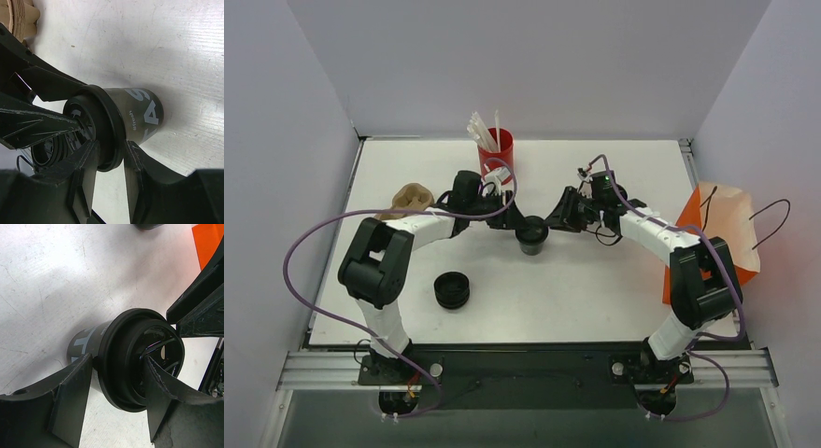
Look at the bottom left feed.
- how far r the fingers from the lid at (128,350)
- 2.3 cm
